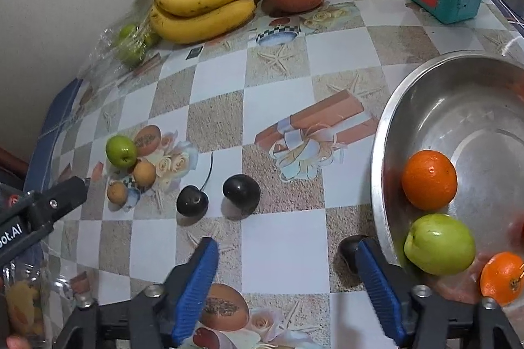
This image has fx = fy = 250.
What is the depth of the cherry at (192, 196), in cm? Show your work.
Actual size: about 2.6 cm
Edges: (192, 185), (192, 217)
Apparent size = 217 - 185 = 32 px
Distance from the camera = focal length * actual size / apparent size = 250 * 2.6 / 32 = 20.3 cm
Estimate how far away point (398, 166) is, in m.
0.157
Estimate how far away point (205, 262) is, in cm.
9.4
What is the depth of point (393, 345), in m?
0.132
